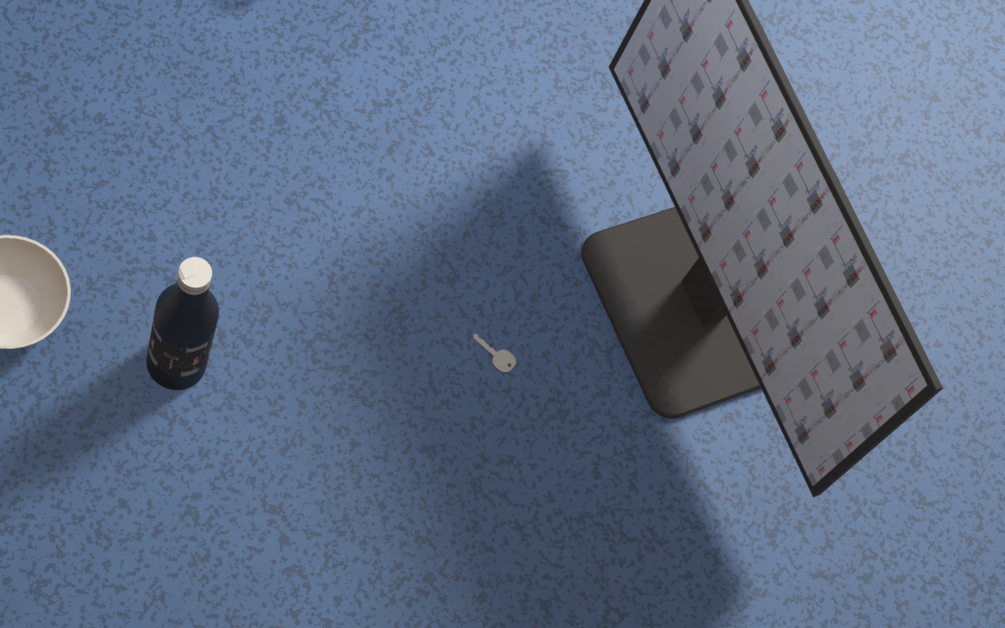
[request] How far apart are the monitor at pixel [750, 250] and the key at pixel [498, 356] in real space, point to point? A rough figure will do. Write numbers in words.
[reply] Thirty centimetres.
[request] From the camera, how far is point [1, 358]? A rough figure will do. Write numbers in words.
[reply] Two hundred thirteen centimetres.
[request] How far away from the viewer does point [687, 389] sit? A rough figure will do. Write numbers in words.
[reply] Two hundred twenty-six centimetres.
[request] Distance of point [630, 304] relative to the bottle at pixel [183, 328]? A rough figure will do. Write numbers in words.
[reply] Fifty-one centimetres.
[request] Tell me the distance from the viewpoint to point [630, 304]. A rough figure will do. Write numbers in words.
[reply] Two hundred twenty-eight centimetres.
[request] In the actual world, point [1, 358] is how far from point [687, 389]? A rough figure will do. Write numbers in words.
[reply] Seventy centimetres.
[request] Does the bottle at pixel [183, 328] fall at a range of less than 88 centimetres from the camera? Write 1 for yes and 0 for no.
[reply] 0
[request] Work out how far the monitor at pixel [750, 250] is from the camera's viewpoint. A rough figure will do. Write numbers in words.
[reply] Two hundred eleven centimetres.
